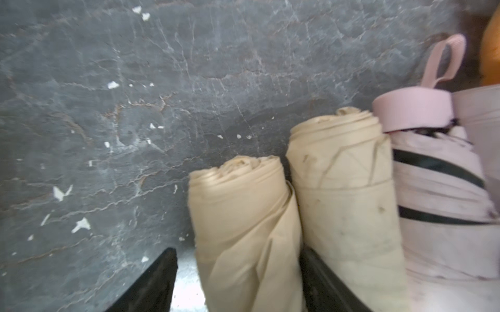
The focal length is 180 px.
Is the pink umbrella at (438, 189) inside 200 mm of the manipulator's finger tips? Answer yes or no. yes
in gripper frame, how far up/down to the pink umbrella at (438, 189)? up by 29 mm
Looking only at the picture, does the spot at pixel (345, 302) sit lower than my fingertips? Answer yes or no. yes
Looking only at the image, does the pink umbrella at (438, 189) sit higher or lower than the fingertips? higher
